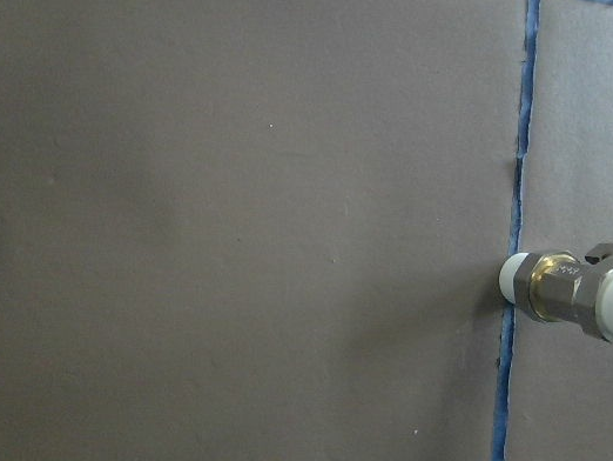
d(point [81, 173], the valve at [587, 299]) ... 250 mm.
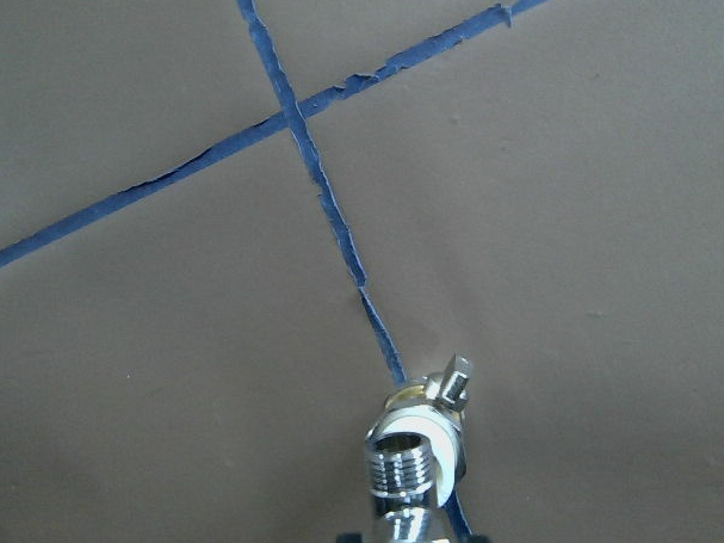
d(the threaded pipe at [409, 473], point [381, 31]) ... 230 mm.
